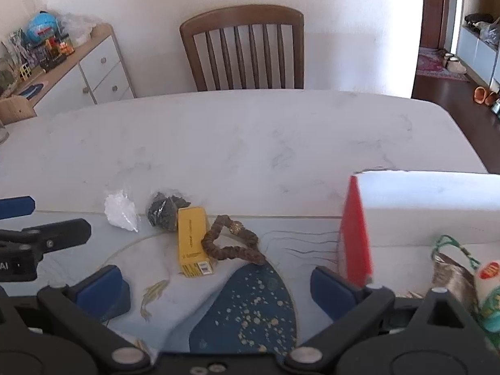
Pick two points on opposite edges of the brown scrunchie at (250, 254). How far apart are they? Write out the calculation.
Physical size ≈ 6.5 cm
Opposite edges: (208, 230), (265, 260)
Size in the image = √((265 − 208)² + (260 − 230)²) = 64 px
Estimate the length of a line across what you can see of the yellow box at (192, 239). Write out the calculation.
Physical size ≈ 7.7 cm
Opposite edges: (187, 207), (199, 276)
Size in the image = √((199 − 187)² + (276 − 207)²) = 70 px
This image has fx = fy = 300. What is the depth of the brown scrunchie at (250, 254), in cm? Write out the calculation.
Distance = focal length × physical size ÷ size in the image = 300 × 6.5 ÷ 64 = 30.5 cm
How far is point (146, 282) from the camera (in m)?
0.32
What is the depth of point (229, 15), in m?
0.93
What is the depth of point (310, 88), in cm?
119.5
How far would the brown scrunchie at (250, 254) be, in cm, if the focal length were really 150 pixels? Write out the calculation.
Distance = focal length × physical size ÷ size in the image = 150 × 6.5 ÷ 64 = 15.2 cm
